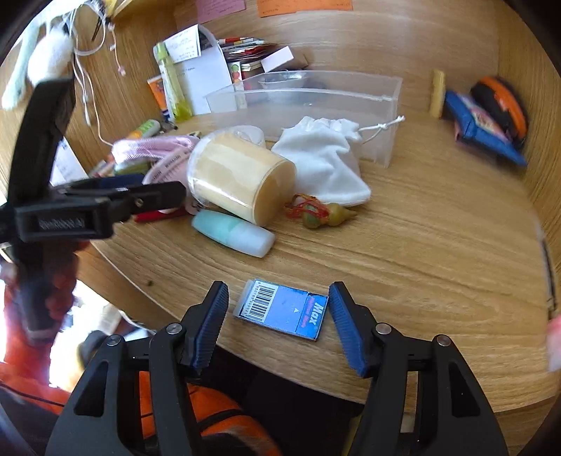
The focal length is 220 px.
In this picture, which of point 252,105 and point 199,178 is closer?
point 199,178

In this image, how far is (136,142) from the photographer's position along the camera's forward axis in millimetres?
198

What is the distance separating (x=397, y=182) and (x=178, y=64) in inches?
19.68

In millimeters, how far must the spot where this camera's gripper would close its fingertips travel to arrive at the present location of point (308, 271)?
26

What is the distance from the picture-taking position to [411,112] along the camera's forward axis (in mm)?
315

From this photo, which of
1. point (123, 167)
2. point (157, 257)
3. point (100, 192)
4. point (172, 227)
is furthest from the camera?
point (123, 167)

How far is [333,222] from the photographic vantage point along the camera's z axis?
0.502 feet

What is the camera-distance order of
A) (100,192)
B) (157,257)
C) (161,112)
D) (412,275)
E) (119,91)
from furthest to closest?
(161,112) → (119,91) → (157,257) → (412,275) → (100,192)

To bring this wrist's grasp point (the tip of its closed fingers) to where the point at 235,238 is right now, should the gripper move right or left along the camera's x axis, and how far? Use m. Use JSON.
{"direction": "left", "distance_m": 0.030}

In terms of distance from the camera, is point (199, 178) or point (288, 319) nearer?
point (288, 319)

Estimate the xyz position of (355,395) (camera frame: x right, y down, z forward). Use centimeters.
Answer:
(4.1, 8.6, 8.5)

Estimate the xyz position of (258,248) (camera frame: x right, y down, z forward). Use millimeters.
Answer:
(-12, 10, 146)

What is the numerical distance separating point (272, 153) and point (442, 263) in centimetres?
14.9

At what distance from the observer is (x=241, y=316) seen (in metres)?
0.120

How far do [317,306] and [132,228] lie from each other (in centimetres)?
20.5

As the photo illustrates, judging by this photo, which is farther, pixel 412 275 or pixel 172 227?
pixel 172 227

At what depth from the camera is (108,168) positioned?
0.329 metres

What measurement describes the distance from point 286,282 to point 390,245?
0.080 meters

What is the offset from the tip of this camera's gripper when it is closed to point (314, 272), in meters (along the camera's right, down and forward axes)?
(0.024, -0.011, 0.010)

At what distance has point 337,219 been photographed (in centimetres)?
15.2

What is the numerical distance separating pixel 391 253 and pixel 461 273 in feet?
0.202

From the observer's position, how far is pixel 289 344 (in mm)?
111

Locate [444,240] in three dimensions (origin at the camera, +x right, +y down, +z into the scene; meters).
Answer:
(0.134, 0.005, 0.135)

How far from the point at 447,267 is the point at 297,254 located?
0.376 feet

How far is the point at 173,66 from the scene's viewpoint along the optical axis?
1.088 ft

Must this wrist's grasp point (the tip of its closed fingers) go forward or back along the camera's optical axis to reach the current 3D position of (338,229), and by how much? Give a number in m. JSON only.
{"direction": "forward", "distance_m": 0.030}

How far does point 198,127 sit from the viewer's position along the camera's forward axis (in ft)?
1.223
